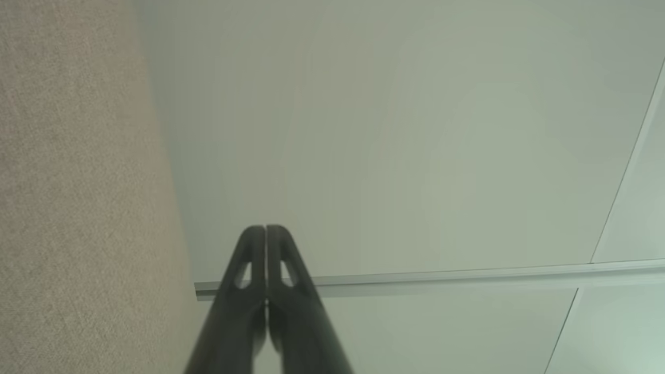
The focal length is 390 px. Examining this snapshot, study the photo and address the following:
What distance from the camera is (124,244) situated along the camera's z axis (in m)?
0.29

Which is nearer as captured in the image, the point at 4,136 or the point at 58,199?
the point at 4,136

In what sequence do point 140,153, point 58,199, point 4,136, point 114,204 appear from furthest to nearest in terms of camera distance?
point 140,153 > point 114,204 > point 58,199 > point 4,136

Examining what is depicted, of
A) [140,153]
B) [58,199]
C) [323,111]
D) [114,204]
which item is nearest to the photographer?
[58,199]

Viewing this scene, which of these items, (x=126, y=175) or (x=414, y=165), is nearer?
(x=126, y=175)

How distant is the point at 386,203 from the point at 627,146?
41.8 cm

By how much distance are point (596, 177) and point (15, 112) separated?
2.813ft

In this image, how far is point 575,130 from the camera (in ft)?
2.36

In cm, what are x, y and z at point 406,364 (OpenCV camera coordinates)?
(17.0, 40.7, 89.8)

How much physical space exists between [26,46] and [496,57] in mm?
638

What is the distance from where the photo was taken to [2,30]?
0.18 m

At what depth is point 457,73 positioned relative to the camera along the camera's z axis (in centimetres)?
66.0

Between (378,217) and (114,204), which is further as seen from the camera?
(378,217)

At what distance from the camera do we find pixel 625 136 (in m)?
0.73

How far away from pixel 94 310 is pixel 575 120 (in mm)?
759

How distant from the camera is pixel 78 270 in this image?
224 millimetres

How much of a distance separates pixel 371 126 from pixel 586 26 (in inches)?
13.78

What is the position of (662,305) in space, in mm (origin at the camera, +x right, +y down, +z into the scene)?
(687, 249, 878)

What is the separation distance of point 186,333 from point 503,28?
0.63 m

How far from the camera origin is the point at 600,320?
34.96 inches

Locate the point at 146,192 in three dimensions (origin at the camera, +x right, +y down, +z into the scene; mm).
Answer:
(-178, 5, 354)

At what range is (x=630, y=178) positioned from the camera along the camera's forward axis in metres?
0.77

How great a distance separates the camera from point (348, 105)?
66.7 cm
